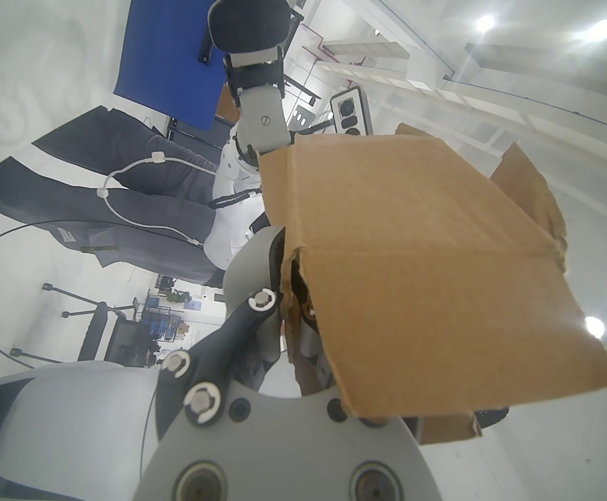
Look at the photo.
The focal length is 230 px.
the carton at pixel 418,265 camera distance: 3.0 inches
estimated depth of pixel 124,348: 84.9 inches
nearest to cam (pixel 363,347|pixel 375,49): pixel 363,347
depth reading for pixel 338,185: 4.1 inches
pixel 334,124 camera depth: 10.1 inches
